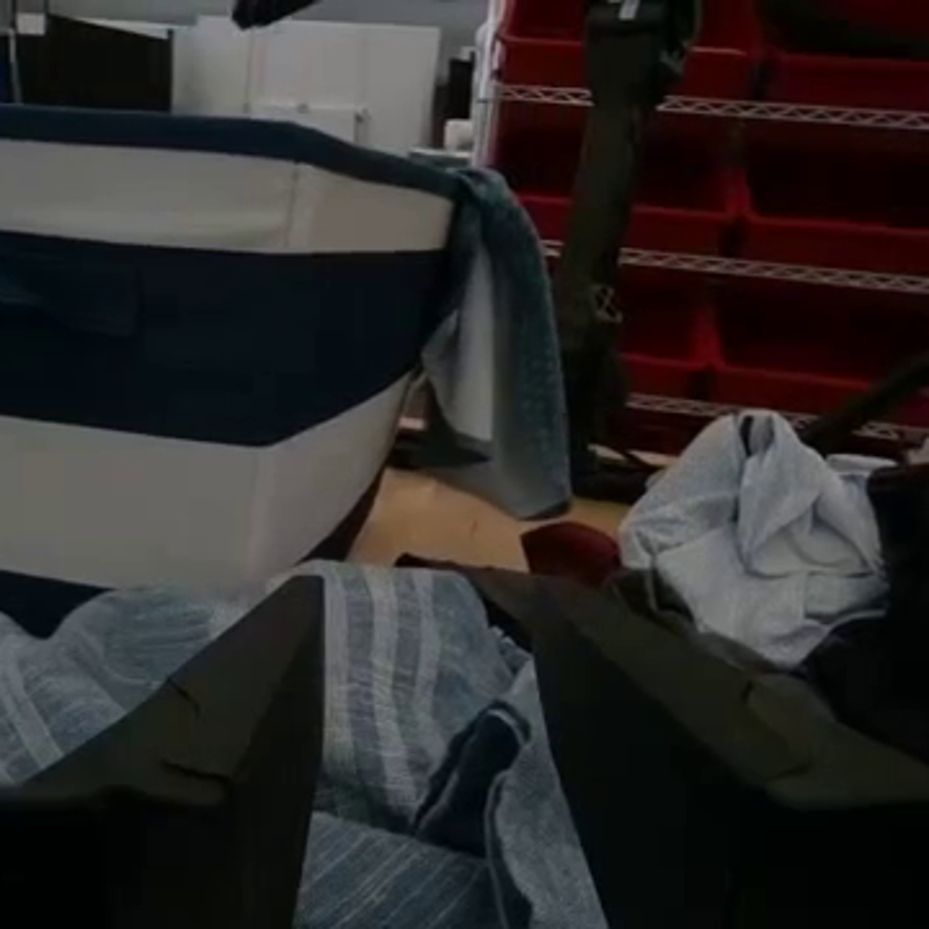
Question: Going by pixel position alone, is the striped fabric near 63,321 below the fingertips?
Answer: no

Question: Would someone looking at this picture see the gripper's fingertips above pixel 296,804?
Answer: yes

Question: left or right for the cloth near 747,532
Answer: right

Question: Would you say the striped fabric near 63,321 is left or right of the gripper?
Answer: left

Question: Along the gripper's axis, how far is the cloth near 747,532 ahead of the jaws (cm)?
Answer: 35.6 centimetres

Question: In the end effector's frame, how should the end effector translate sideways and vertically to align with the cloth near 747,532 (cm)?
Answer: 21.8 centimetres right and 14.7 centimetres down

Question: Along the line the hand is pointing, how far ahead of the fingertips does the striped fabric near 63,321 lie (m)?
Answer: 0.175 metres

